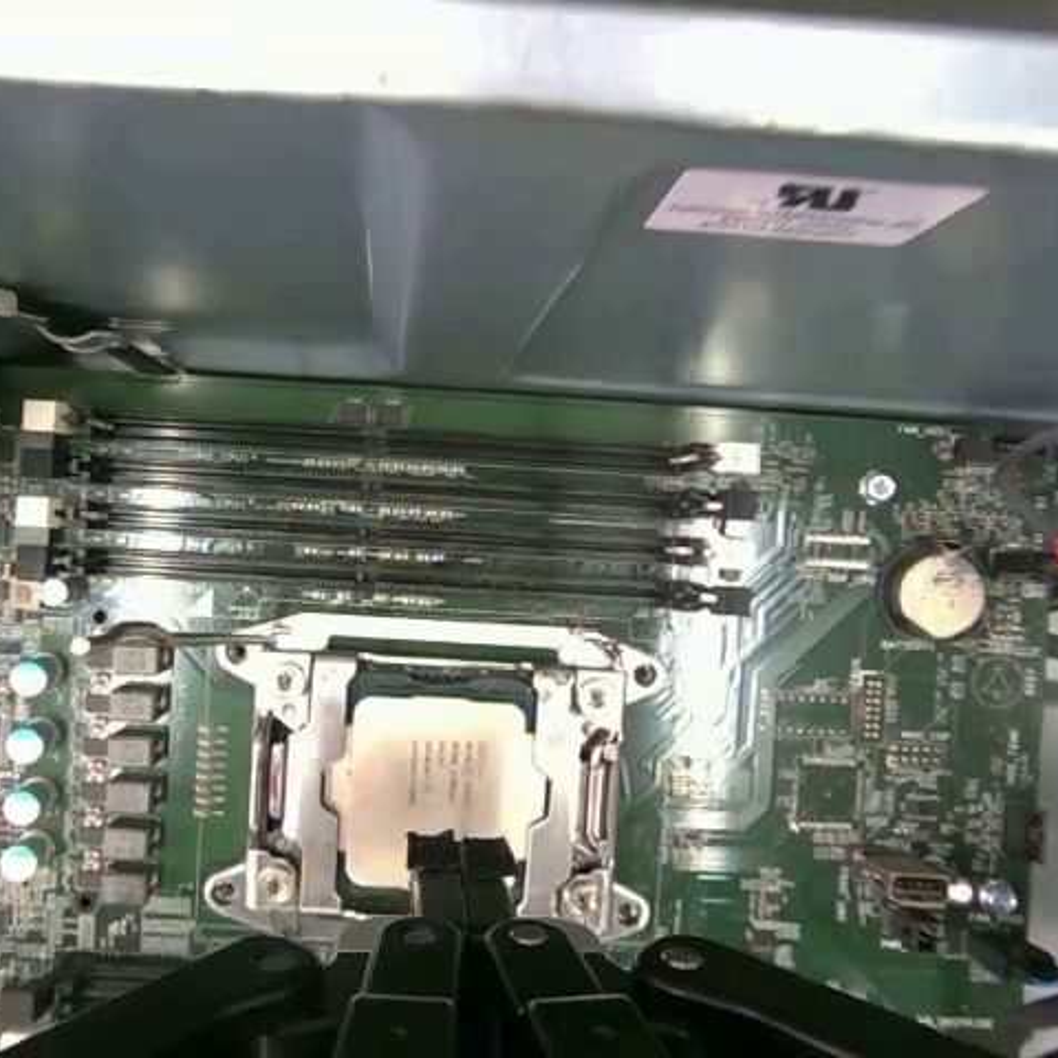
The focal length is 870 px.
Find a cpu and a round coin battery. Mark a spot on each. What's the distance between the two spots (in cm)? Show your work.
Cpu: pixel (441, 768), depth ≈ 19.7 cm
Round coin battery: pixel (937, 591), depth ≈ 20.1 cm
Offset across the image ≈ 12.2 cm
Depth offset = 20.1 - 19.7 = 0.4 cm
Total distance = sqrt(offset across the image^2 + depth offset^2) = sqrt(12.2^2 + 0.4^2) = 12.2 cm
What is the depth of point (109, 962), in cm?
20.3
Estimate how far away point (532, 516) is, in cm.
20.4
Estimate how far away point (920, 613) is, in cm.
20.1
